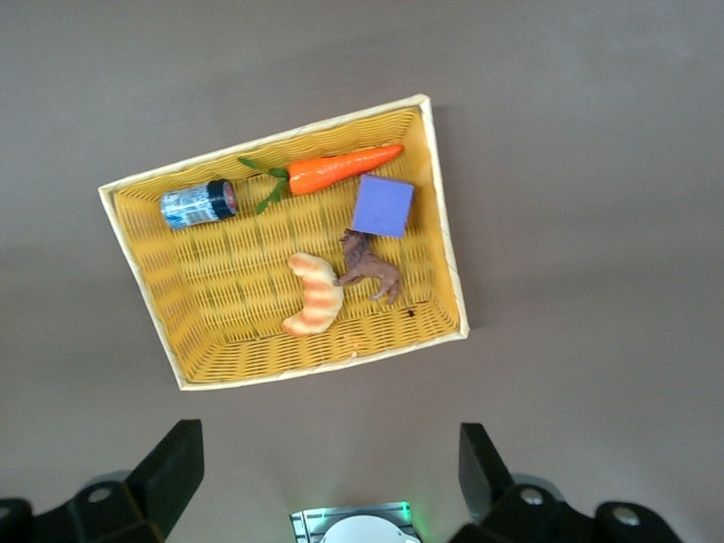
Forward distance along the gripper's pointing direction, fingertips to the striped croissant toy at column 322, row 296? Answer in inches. 15.7 inches
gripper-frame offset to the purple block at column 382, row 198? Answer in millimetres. Right: 35 millimetres; up: 105 millimetres; forward: 352 millimetres
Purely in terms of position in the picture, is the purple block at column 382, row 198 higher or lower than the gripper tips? Higher
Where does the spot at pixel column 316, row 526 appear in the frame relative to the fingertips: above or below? Below
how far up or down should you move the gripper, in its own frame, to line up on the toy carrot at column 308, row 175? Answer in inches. Up: 5.2 inches
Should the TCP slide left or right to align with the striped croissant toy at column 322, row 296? Left
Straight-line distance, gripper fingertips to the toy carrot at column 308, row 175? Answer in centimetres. 39.9 centimetres
